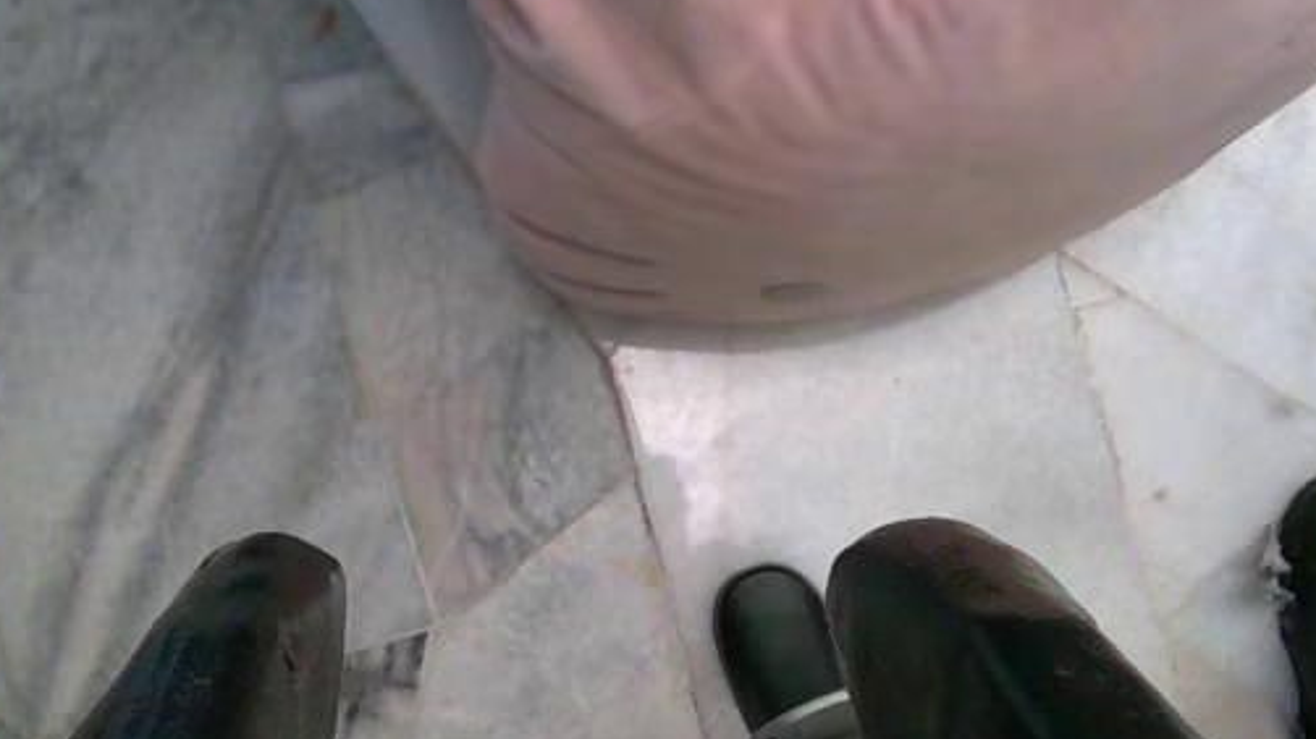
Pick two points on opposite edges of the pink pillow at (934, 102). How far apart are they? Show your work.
Real size ≈ 28.9 cm
Opposite edges: (491, 102), (1288, 102)
Apparent size = 1288 - 491 = 797 px
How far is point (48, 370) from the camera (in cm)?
69.3
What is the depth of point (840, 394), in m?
0.618
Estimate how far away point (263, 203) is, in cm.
66.8
